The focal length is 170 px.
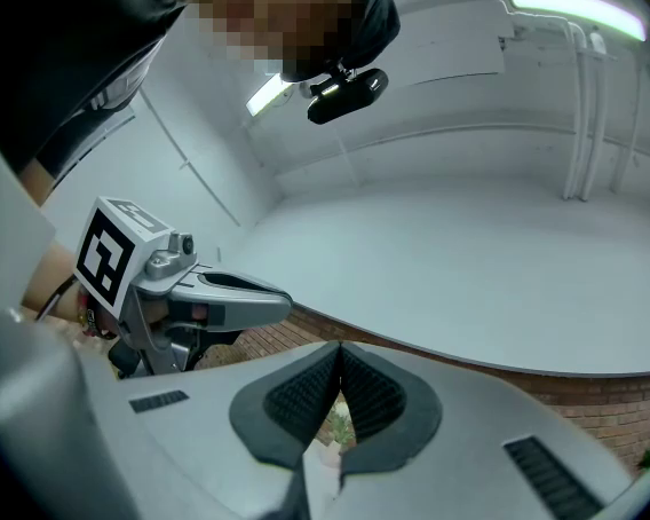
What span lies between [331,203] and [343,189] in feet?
1.048

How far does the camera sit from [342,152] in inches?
75.37

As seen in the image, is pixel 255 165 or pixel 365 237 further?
pixel 255 165

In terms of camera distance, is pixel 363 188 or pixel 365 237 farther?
pixel 363 188

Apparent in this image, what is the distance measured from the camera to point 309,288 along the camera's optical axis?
52.46 inches

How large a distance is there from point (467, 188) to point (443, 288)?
1.096 meters

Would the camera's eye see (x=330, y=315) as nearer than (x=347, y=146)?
Yes

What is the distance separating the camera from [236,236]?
2681mm

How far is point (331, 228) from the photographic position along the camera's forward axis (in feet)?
5.716

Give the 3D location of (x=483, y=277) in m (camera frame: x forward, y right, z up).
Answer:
(0.738, 0.876, -0.107)

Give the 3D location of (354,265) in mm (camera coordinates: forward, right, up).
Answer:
(1274, 217, -39)

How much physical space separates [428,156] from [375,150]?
0.584 m

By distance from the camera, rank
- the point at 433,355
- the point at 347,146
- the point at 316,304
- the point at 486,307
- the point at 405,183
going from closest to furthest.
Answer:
the point at 486,307 < the point at 433,355 < the point at 316,304 < the point at 405,183 < the point at 347,146

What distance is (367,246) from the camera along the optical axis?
1332 mm

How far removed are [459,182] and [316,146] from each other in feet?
6.038

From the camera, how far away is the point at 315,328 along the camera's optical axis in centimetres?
123.3

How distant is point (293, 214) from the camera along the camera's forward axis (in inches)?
95.69

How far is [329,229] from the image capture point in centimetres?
174.8

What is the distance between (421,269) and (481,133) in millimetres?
1421

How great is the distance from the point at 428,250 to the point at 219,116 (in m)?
3.441

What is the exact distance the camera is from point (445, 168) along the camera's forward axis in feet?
4.646

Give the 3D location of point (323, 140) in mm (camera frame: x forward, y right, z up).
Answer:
(2007, -48, 1575)

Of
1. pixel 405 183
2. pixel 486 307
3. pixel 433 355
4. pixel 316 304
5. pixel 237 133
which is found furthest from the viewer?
pixel 237 133
